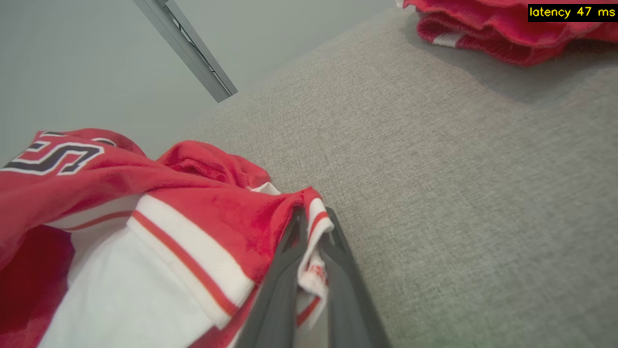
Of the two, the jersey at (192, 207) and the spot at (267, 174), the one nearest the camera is the jersey at (192, 207).
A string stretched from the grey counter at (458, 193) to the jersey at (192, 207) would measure 5in.
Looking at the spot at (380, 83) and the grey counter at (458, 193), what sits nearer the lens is the grey counter at (458, 193).
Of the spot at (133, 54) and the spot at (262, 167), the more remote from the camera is the spot at (133, 54).
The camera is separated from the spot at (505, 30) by 4in.
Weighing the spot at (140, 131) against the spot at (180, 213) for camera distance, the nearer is the spot at (180, 213).
